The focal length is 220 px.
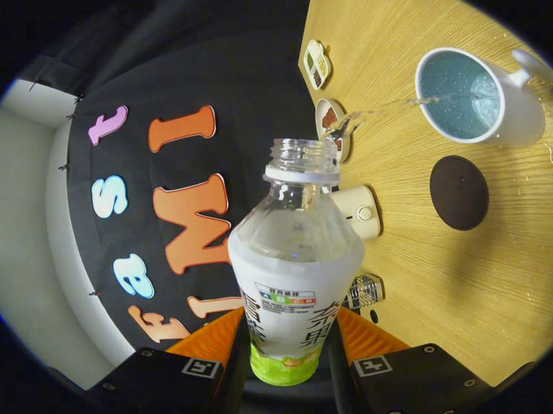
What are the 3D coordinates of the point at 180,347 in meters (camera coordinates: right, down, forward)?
(-0.051, 0.082, 0.082)

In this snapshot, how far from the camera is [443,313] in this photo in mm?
209

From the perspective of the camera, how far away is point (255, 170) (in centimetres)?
70.1

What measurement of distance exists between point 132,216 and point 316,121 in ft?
2.528

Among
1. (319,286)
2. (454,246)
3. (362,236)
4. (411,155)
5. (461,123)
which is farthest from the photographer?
(362,236)

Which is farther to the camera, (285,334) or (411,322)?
(411,322)

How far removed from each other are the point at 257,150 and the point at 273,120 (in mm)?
136

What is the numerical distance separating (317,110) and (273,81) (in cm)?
28.8

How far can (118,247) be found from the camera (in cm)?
73.9

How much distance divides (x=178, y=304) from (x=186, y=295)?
7.1 cm

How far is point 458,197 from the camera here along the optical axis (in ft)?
0.612

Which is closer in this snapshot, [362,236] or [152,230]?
[362,236]

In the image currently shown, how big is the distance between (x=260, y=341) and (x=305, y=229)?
84mm

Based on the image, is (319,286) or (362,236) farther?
(362,236)

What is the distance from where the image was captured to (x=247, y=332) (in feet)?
0.361

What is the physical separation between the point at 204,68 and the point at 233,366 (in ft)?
3.321

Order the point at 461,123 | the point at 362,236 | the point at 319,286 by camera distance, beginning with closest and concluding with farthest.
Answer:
the point at 319,286, the point at 461,123, the point at 362,236

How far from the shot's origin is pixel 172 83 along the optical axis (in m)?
0.706

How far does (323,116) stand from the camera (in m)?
0.535

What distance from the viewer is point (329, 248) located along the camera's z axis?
7.7 cm

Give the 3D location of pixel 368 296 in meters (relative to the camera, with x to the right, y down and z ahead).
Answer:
(0.206, 0.230, 0.424)

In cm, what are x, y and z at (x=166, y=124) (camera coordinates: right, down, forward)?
(-42.8, -36.6, 71.4)

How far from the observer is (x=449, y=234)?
0.207m
